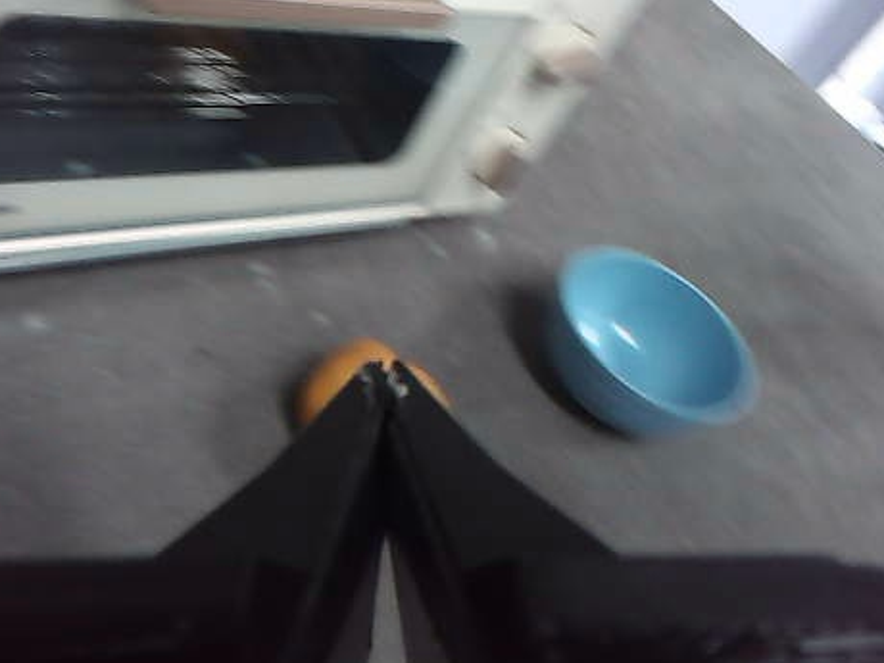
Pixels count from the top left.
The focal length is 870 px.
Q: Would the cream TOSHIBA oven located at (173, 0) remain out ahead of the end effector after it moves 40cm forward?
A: No
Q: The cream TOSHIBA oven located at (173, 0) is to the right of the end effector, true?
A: No
